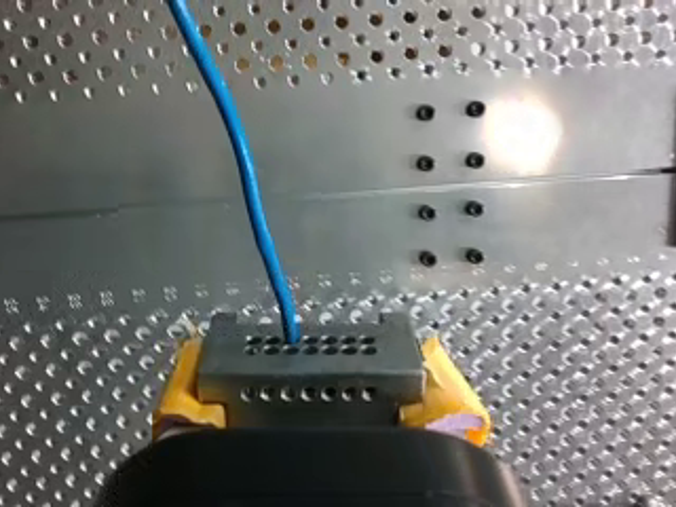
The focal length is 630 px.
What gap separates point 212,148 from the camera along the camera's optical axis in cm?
38.4

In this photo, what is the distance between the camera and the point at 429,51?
1.262ft

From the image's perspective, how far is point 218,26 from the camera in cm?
37.0

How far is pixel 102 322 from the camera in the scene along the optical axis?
400 mm

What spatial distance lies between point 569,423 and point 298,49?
12.06 inches

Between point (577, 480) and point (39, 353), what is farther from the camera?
point (577, 480)

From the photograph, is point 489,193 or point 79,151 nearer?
point 79,151

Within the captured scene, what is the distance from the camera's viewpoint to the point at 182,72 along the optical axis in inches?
14.67

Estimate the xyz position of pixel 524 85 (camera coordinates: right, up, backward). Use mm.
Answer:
(112, 101, -394)

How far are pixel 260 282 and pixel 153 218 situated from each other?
78mm

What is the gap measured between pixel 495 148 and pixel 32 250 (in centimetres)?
29.3

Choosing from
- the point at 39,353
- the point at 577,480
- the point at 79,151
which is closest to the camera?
the point at 79,151

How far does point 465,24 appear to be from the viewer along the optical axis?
15.09 inches

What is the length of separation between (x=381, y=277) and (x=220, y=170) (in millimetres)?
122

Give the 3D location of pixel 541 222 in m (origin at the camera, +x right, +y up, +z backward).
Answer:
(0.129, 0.019, -0.414)

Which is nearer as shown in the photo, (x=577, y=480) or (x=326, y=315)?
(x=326, y=315)

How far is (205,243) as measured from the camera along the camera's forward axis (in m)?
0.396

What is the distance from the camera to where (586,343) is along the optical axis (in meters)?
0.436

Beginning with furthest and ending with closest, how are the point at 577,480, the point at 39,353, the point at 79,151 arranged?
the point at 577,480
the point at 39,353
the point at 79,151

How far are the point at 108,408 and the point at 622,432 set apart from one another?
1.154ft

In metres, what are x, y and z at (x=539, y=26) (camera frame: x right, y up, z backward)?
(0.118, 0.133, -0.388)

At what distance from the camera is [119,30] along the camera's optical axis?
0.365 meters

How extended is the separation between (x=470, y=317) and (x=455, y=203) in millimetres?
77
